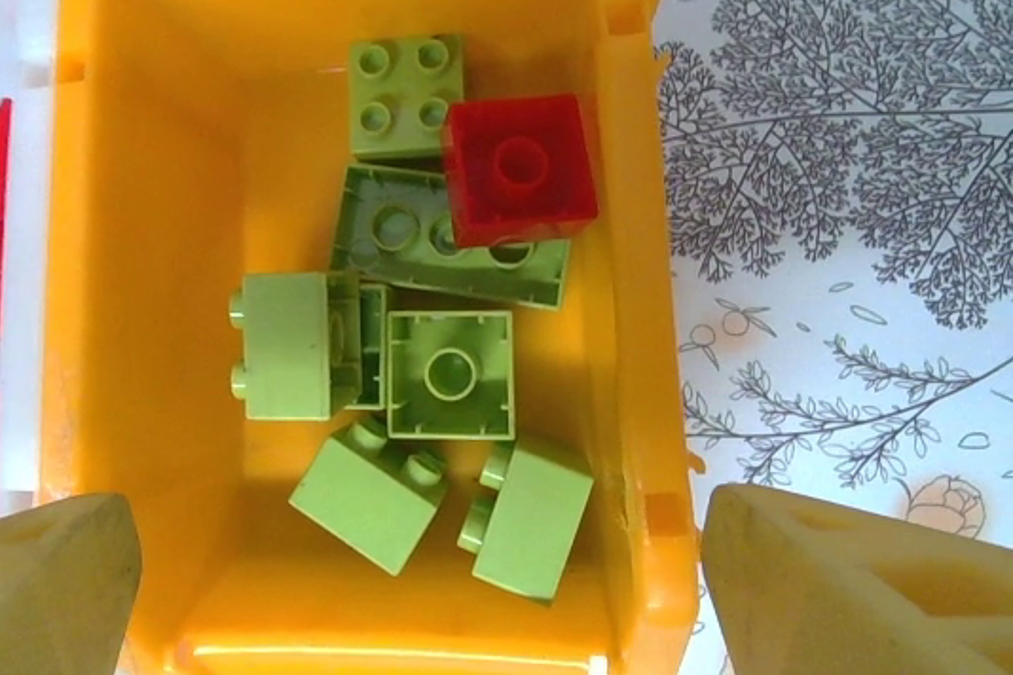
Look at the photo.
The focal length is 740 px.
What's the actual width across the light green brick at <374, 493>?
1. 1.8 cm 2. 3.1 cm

2

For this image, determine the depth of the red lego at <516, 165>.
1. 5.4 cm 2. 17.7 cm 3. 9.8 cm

2

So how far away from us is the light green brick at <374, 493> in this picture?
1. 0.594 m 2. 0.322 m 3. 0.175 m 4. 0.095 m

3

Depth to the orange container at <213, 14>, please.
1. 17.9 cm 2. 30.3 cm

1

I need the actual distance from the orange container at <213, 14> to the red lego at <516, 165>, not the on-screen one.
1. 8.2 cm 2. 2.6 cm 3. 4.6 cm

1

